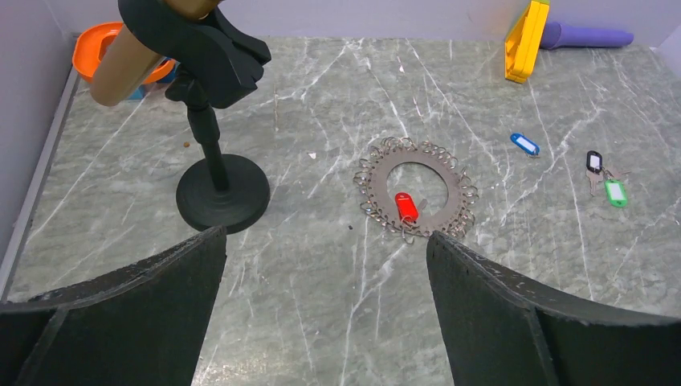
**Question:** From the camera, how far is the surface at (111, 367)? Answer in a sentence.
**Answer:** The surface at (111, 367) sits about 0.075 metres away.

**Question:** How far into the scene is the surface at (490, 129), counting from the camera? Tell me briefly.
**Answer:** About 0.555 metres from the camera.

**Question:** is the camera less than 0.3 metres away from the surface at (382, 174)
Reply YES or NO.
**Answer:** NO

**Question:** Looking at this photo, would you say the surface at (212, 295) is nearer to the camera than the surface at (177, 227)? Reply YES or NO.
**Answer:** YES

**Question:** How far does the camera sit from the surface at (283, 359)? Answer in a sentence.
**Answer:** Its depth is about 0.344 metres.

**Question:** Where along the depth axis is the surface at (73, 309), counting from the camera? Answer in a sentence.
**Answer:** It's about 0.065 metres away.

**Question:** Measure the surface at (212, 295) to the surface at (73, 309), straight line. Tell me briefly.
**Answer:** 0.071 metres or so.

